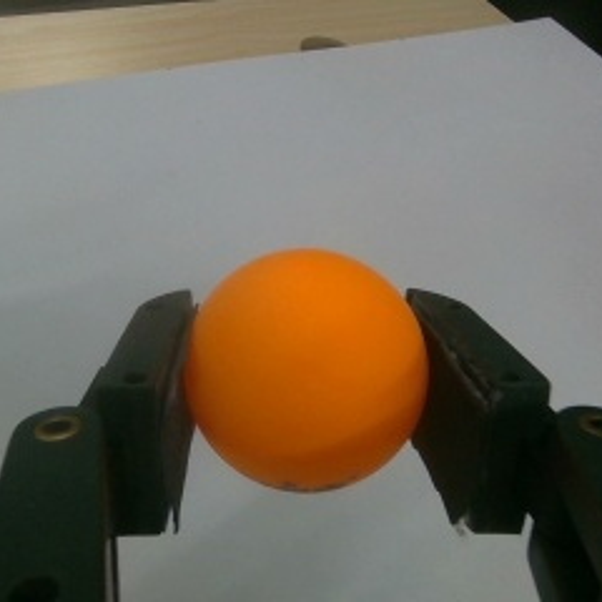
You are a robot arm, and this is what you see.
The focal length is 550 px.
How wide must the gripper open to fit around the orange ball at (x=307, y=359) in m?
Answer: around 0.034 meters
